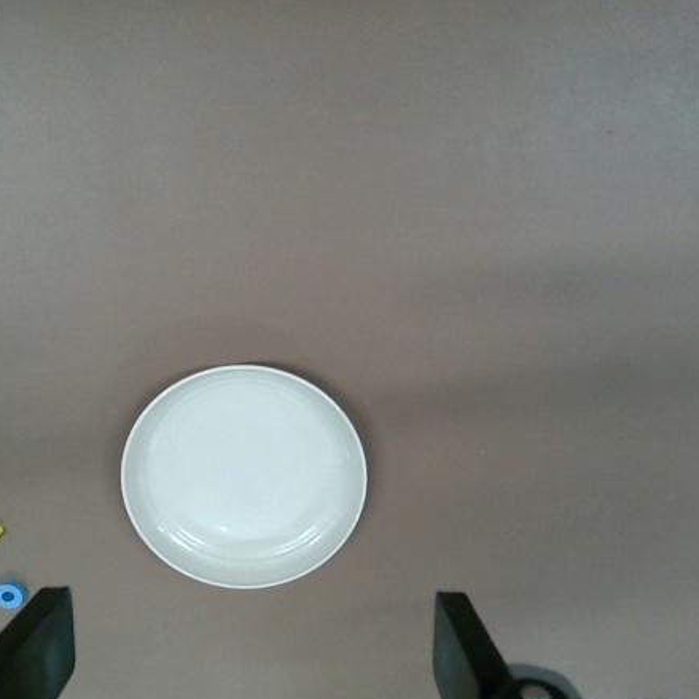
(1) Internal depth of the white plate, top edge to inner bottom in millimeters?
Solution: 17
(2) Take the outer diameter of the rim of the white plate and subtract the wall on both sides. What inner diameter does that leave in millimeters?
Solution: 187
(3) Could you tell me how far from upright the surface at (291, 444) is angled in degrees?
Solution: 89
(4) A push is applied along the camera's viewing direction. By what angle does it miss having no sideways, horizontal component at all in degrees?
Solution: 15
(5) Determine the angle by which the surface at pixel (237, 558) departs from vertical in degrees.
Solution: 70
